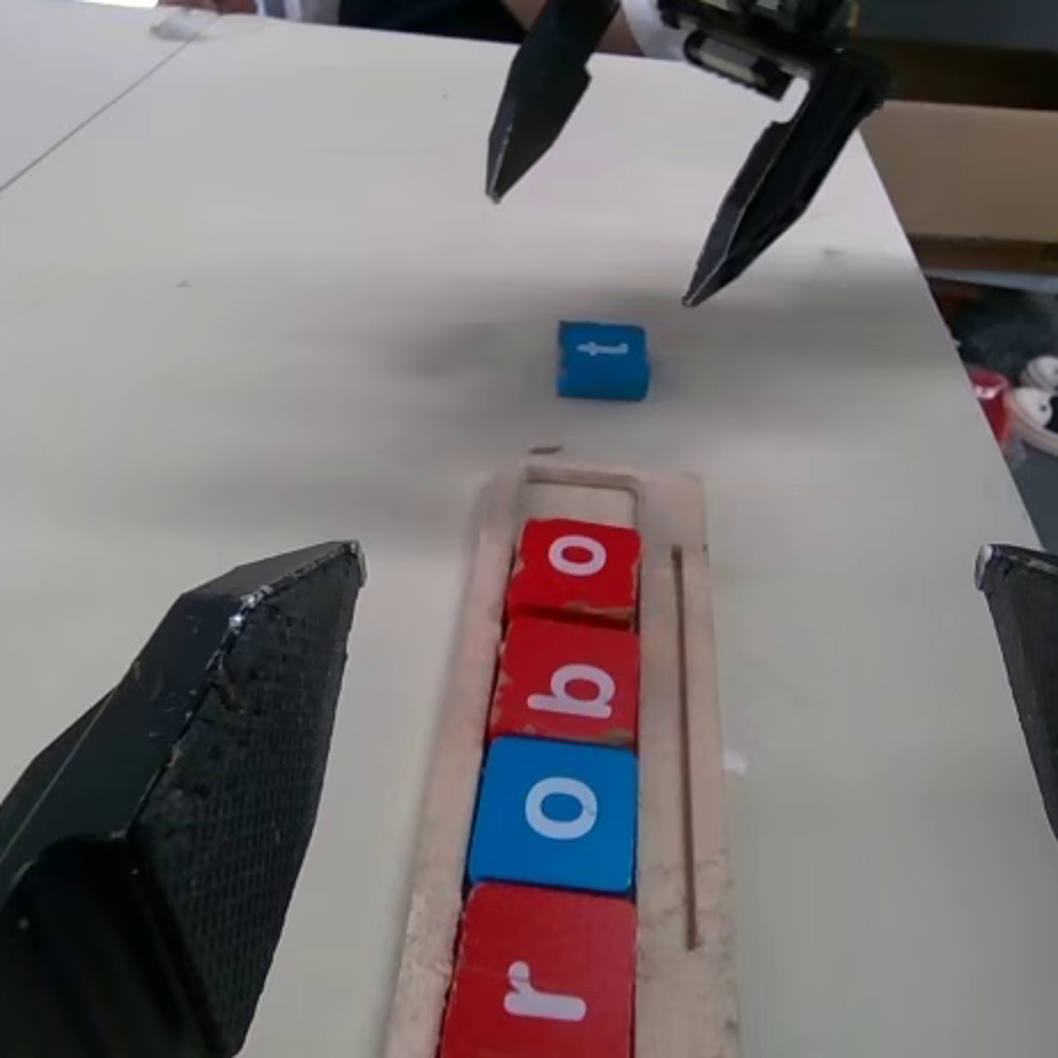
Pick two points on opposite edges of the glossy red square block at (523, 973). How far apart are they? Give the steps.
Real size ≈ 3.1 cm
Opposite edges: (455, 969), (634, 981)
Apparent size = sqrt((634 - 455)^2 + (981 - 969)^2) = 179 px
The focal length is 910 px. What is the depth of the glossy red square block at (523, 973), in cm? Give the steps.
Distance from the camera = focal length * real size / apparent size = 910 * 3.1 / 179 = 15.8 cm
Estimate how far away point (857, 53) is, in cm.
23.7
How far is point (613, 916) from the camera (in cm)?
16.3
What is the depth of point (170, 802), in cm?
6.0
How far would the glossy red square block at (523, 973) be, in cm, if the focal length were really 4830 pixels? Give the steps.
Distance from the camera = focal length * real size / apparent size = 4830 * 3.1 / 179 = 83.6 cm
